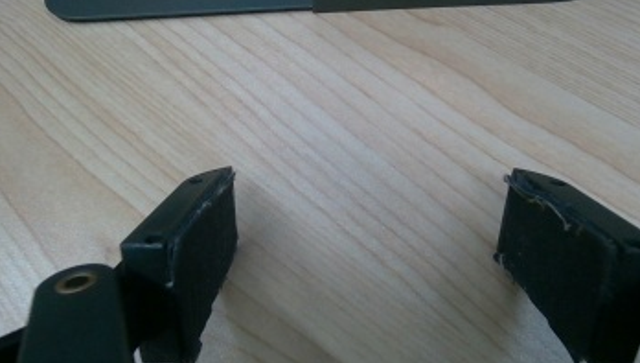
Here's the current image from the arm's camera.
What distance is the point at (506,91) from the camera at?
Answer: 12.8 centimetres
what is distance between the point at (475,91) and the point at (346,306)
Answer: 8.1 centimetres
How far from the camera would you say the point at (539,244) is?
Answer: 7.3 centimetres
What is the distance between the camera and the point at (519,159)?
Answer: 11.6 centimetres
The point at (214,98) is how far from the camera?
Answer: 13.0 centimetres
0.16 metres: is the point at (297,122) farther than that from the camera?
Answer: No
